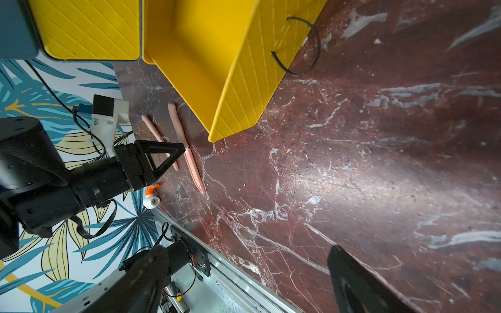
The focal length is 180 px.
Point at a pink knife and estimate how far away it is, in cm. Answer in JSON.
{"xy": [173, 111], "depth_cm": 33.6}
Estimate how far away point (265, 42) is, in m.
0.117
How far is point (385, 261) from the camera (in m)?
0.151
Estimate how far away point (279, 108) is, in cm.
18.0
